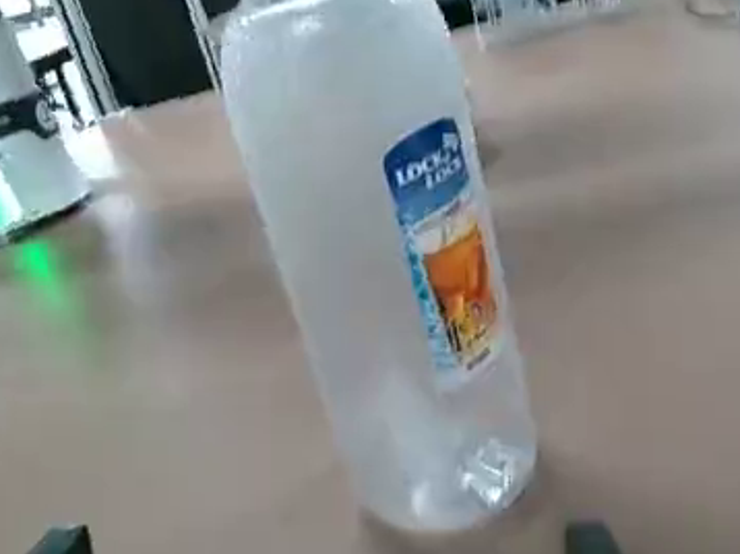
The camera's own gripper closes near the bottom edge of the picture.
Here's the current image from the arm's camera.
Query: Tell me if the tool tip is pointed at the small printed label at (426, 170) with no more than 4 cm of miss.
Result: Nope
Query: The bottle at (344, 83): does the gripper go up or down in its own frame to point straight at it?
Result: Up
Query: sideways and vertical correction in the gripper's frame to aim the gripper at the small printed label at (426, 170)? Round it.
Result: Right: 2 cm, up: 7 cm
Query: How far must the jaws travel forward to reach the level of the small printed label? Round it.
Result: 14 cm
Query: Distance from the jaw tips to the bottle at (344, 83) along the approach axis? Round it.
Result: 12 cm
